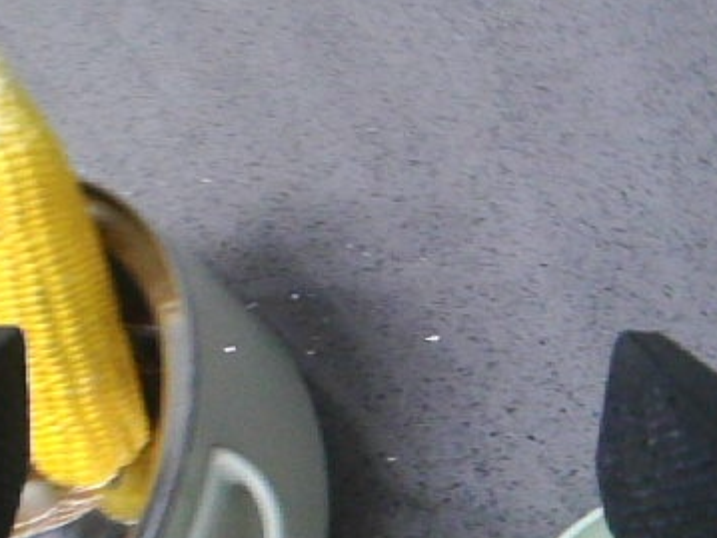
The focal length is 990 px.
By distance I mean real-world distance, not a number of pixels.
[INFO] the point at 74,457 / the point at 406,1 distance: 13.0 inches
[INFO] nearest pick (the point at 406,1, the point at 370,537): the point at 370,537
[INFO] nearest pick (the point at 74,457, the point at 358,249): the point at 74,457
[INFO] direct distance the point at 218,75–the point at 358,249: 7.0 inches
